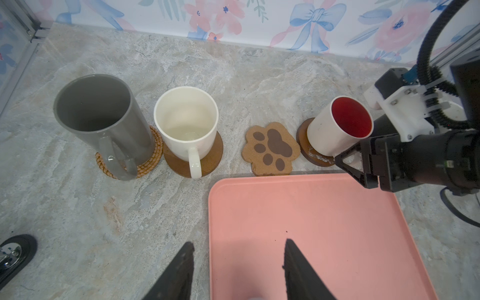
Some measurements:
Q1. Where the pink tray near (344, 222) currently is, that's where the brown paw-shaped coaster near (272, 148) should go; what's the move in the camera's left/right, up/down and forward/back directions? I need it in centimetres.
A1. right: 12.5, down: 12.7, back: 3.0

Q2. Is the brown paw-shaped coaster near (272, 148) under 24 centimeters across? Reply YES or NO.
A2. YES

